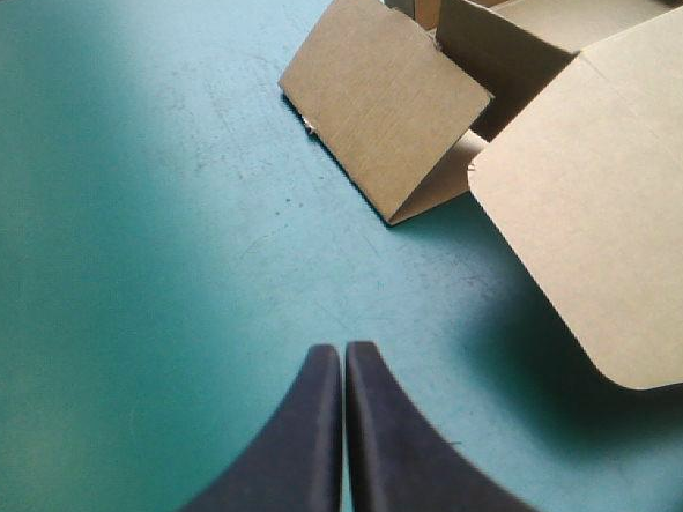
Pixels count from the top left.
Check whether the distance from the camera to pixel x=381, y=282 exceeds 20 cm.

Yep

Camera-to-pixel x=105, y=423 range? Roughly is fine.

30 cm or so.

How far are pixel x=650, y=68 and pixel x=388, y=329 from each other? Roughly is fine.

I get 18 cm.

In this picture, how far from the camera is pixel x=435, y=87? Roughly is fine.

About 35 cm.

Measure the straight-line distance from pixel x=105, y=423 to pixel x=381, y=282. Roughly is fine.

~17 cm

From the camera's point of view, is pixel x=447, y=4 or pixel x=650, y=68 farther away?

Looks like pixel x=447, y=4.

